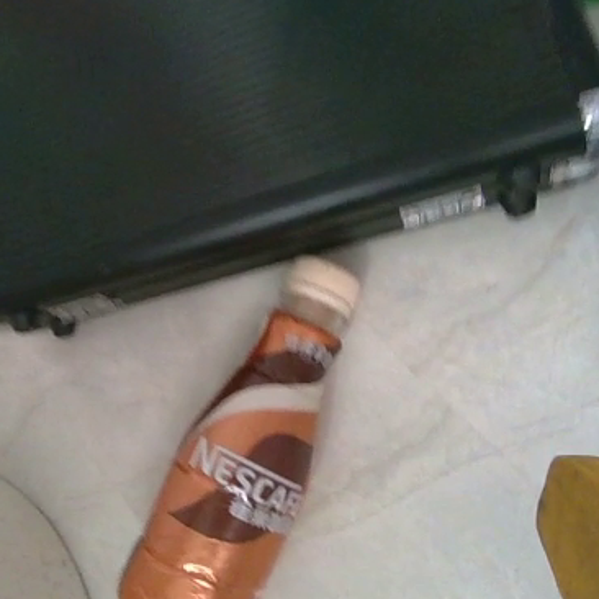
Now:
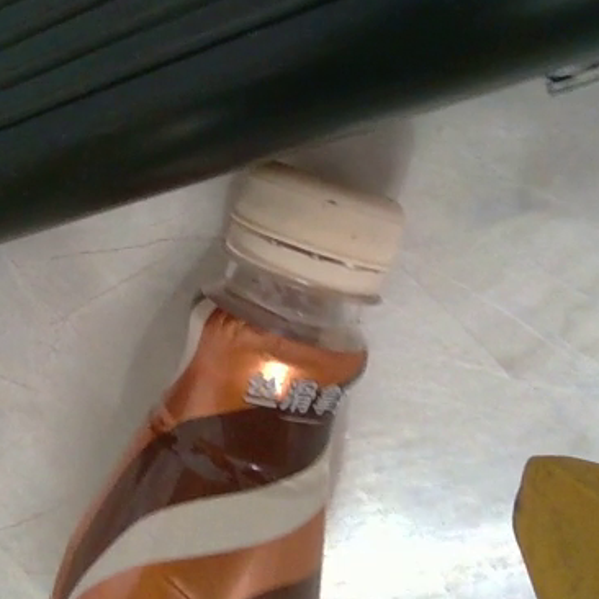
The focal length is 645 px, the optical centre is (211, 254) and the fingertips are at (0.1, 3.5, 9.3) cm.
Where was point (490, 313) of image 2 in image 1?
[403, 343]
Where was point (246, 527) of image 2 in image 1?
[282, 401]
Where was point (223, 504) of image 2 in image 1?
[273, 388]
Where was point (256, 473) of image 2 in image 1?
[289, 379]
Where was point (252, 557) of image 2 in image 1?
[283, 415]
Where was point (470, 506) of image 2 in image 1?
[394, 450]
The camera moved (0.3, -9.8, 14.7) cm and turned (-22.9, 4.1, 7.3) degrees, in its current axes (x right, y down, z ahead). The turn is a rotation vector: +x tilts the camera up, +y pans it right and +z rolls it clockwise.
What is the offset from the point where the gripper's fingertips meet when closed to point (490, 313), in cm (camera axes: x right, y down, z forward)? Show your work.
Same point in image 1: (403, 343)
Lens distortion: small
Corrected for the turn = (403, 343) rotated by (22.9, -4.1, -7.3) degrees = (352, 59)
Parallax in y = 59 - 313 = -254 px
Pixels from centre = 59 - 254 = -195 px
Depth = (focal length · move down - pixels from centre · move ahead) / parallax = (645 · (-9.8) - (-195) · 14.7) / (-254) = (-6321 - (-2866.5)) / (-254) = -3454.5 / (-254) = 13.6 cm
Right of the camera = (x - centre x) · depth / focal length = (490 - 211) · 13.6 / 645 = 5.9 cm
Down from the camera = (y - centre y) · depth / focal length = (313 - 254) · 13.6 / 645 = 1.2 cm
Offset = (right, down, depth) - fingertips = (5.9, 1.2, 13.6) - (0.1, 3.5, 9.3) = (5.8, -2.3, 4.3) cm
If I closed now, would that point be between the fingertips? no
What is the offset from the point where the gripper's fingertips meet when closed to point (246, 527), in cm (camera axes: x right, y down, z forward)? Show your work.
Same point in image 1: (282, 401)
Lens distortion: small
Corrected for the turn = (282, 401) rotated by (22.9, -4.1, -7.3) degrees = (236, 133)
Parallax in y = 133 - 527 = -394 px
Pixels from centre = 133 - 254 = -121 px
Depth = (focal length · move down - pixels from centre · move ahead) / parallax = (645 · (-9.8) - (-121) · 14.7) / (-394) = (-6321 - (-1778.7)) / (-394) = -4542.3 / (-394) = 11.5 cm
Right of the camera = (x - centre x) · depth / focal length = (246 - 211) · 11.5 / 645 = 0.6 cm
Down from the camera = (y - centre y) · depth / focal length = (527 - 254) · 11.5 / 645 = 4.9 cm
Offset = (right, down, depth) - fingertips = (0.6, 4.9, 11.5) - (0.1, 3.5, 9.3) = (0.5, 1.4, 2.2) cm
If I closed now, would that point be between the fingertips? no
